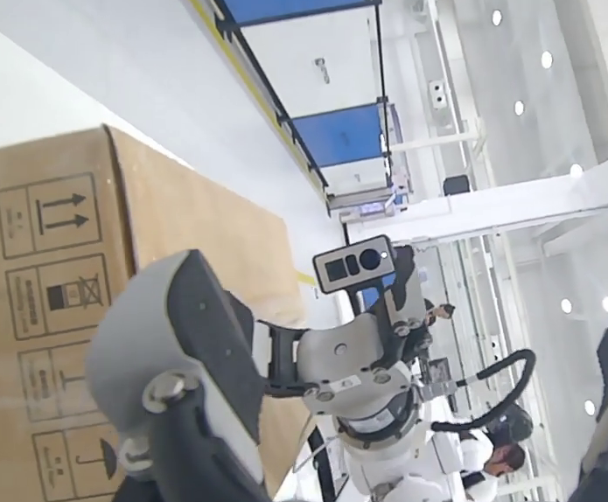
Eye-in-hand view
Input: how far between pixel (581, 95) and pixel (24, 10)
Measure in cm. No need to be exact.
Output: ~531 cm
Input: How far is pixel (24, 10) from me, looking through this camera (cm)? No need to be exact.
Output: ~140 cm
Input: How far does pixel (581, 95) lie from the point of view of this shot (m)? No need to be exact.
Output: ~4.50 m
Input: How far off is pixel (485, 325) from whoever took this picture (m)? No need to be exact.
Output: ~6.39 m
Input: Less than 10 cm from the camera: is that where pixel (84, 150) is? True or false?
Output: False
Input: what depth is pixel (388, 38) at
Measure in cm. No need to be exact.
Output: ~630 cm
